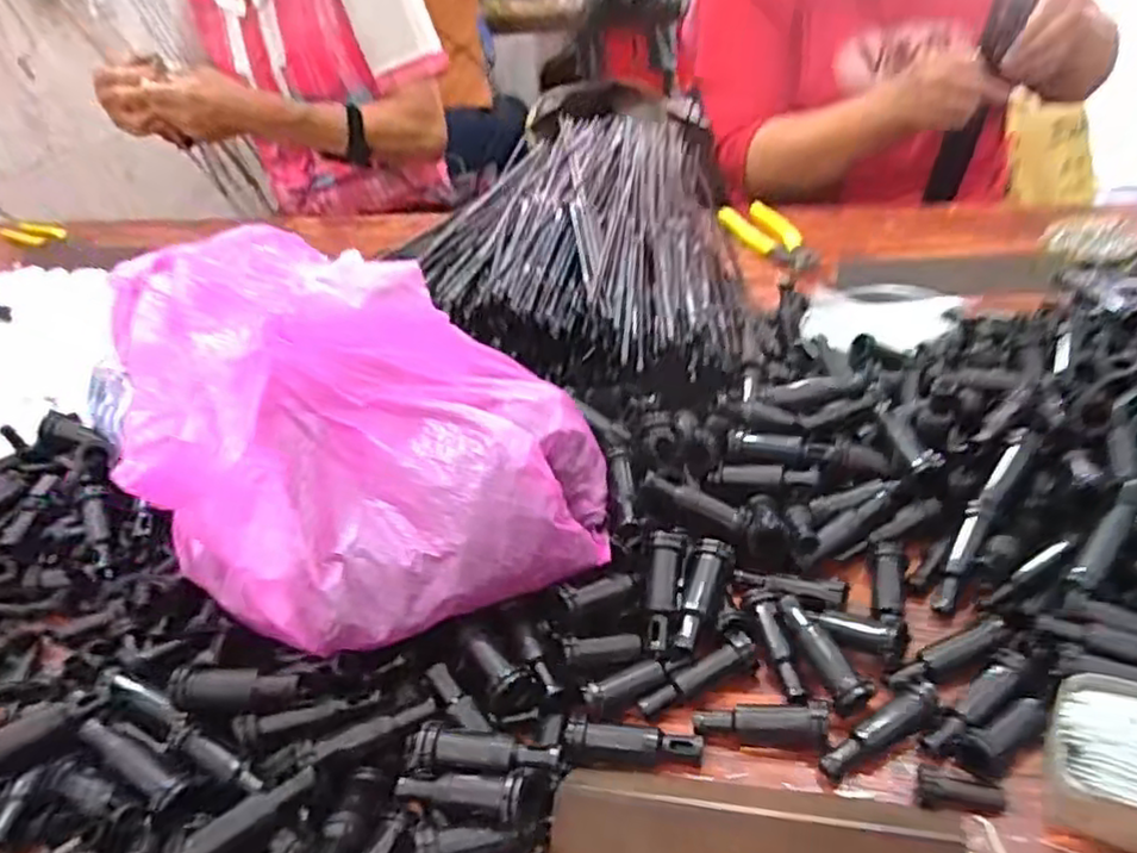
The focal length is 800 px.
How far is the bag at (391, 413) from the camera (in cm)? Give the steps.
Edges: (111, 473), (605, 470)
Actual size across the line of sight ≈ 25.9 cm
Apparent size = √((605 - 111)² + (473 - 470)²) = 494 px
Depth = focal length × actual size / apparent size = 800 × 25.9 / 494 = 41.9 cm
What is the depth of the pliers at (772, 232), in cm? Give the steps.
Edges: (721, 206), (815, 265)
Actual size across the line of sight ≈ 11.2 cm
Apparent size = √((815 - 721)² + (265 - 206)²) = 111 px
Depth = focal length × actual size / apparent size = 800 × 11.2 / 111 = 80.7 cm
